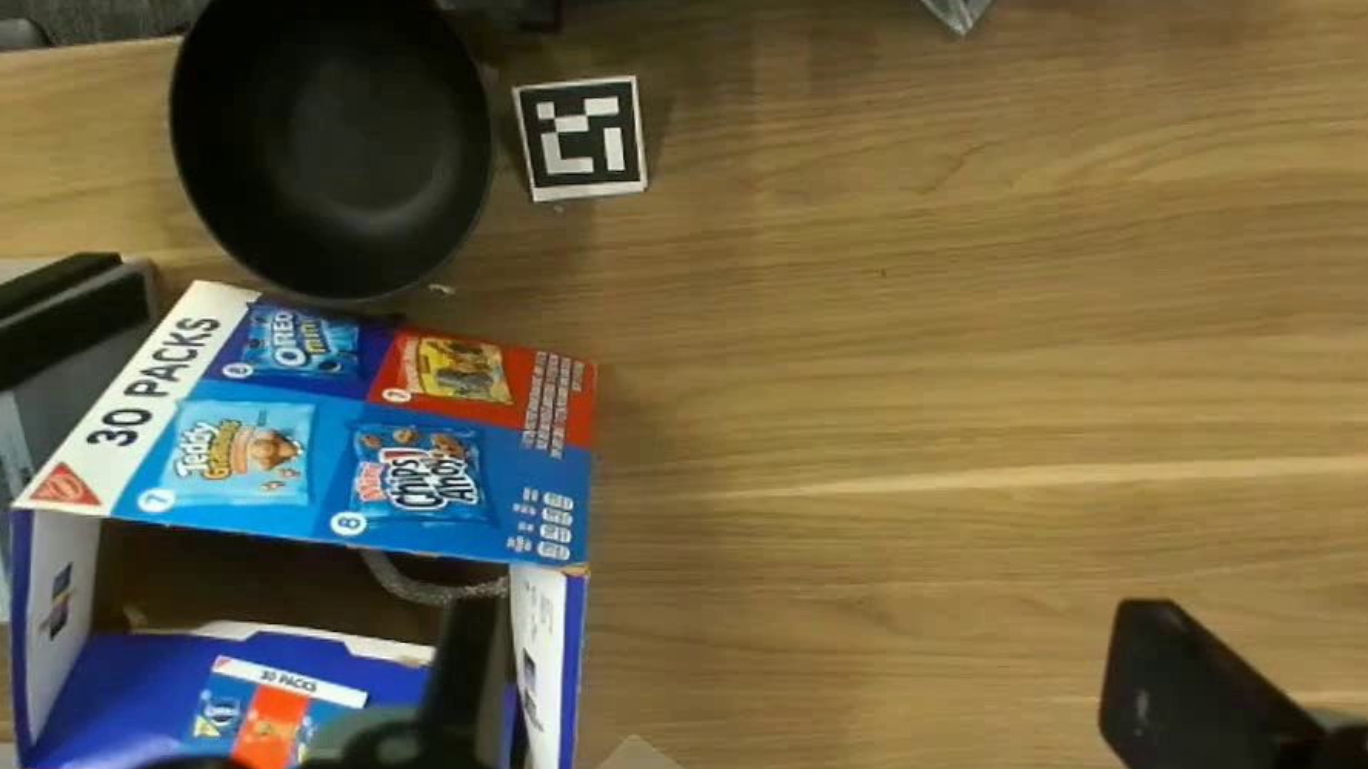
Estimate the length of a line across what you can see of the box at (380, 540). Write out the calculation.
True size ≈ 23.5 cm
Endpoints: (14, 522), (584, 551)
Size in the image = sqrt((584 - 14)^2 + (551 - 522)^2) = 571 px
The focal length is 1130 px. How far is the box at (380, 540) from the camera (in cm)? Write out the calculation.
Depth = focal length * true size / size in the image = 1130 * 23.5 / 571 = 46.5 cm
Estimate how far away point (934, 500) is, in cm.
69.3
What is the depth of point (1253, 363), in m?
0.644
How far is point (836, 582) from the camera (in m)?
0.721
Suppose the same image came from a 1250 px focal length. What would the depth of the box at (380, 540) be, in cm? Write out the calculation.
Depth = focal length * true size / size in the image = 1250 * 23.5 / 571 = 51.4 cm
